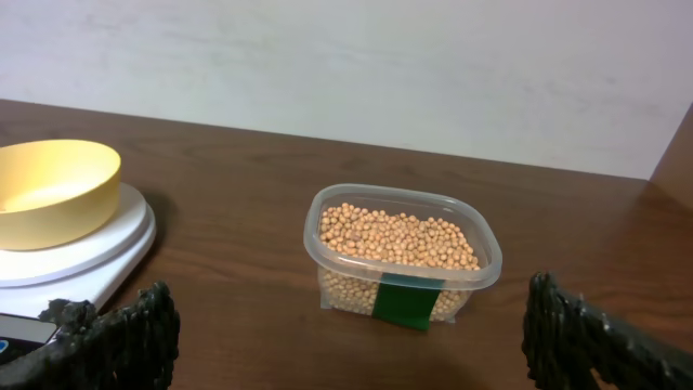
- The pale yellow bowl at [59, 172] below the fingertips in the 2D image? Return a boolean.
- False.
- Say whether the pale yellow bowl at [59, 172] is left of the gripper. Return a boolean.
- True
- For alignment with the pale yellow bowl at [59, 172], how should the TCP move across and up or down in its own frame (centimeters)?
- 26.6cm left / 4.5cm down.
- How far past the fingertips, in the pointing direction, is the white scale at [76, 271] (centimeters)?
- 14.5cm.
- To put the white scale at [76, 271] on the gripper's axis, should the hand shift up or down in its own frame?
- Down.
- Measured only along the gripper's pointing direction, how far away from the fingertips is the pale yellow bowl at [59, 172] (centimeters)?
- 22.8cm.
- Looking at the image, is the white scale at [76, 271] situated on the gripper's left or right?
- Left.
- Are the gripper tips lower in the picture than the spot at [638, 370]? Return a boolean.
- False.
